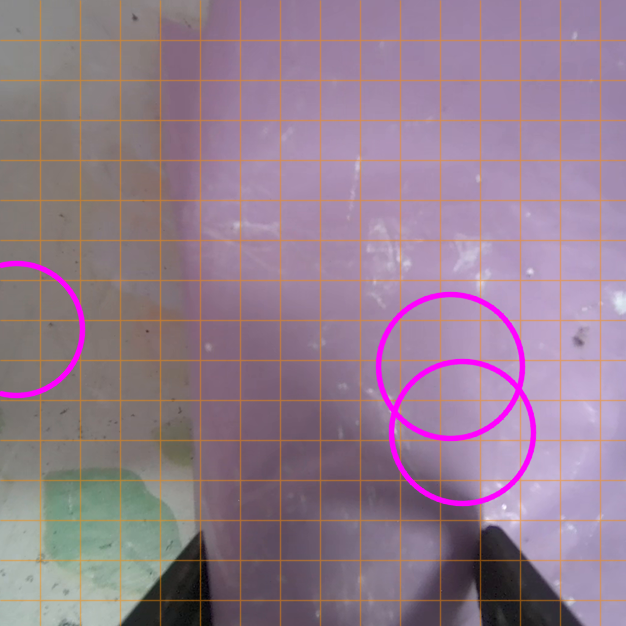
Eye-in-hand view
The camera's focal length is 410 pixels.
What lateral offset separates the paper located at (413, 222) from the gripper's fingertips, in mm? right 12 millimetres
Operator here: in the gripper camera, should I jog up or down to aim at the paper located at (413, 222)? up
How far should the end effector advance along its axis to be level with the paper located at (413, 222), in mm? 12 millimetres
